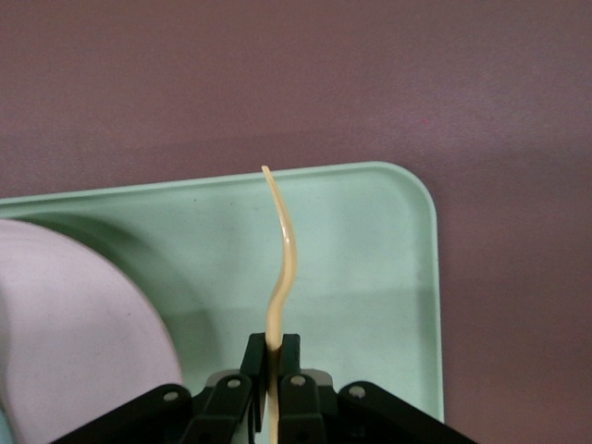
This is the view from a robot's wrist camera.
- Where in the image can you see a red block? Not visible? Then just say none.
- none
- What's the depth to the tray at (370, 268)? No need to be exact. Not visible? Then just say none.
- Estimated at 21 centimetres.
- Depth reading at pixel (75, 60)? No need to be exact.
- Roughly 19 centimetres.
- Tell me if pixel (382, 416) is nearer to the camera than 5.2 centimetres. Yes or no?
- No
